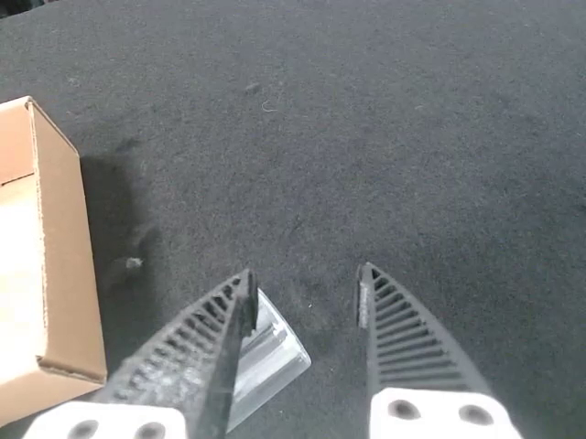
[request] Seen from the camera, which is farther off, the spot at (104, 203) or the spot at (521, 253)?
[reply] the spot at (104, 203)
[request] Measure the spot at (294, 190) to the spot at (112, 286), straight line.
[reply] about 0.110 m
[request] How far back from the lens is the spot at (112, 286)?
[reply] about 0.220 m
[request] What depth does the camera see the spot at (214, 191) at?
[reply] about 0.238 m
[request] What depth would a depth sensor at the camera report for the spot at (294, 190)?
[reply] about 0.232 m
